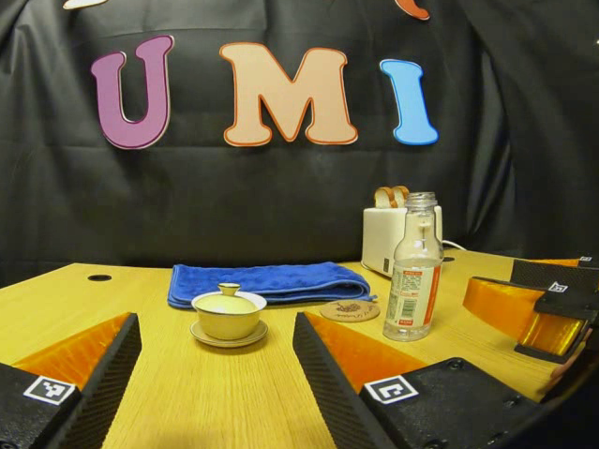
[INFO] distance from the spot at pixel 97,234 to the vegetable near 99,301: no vegetable in view
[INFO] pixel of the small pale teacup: 227,315
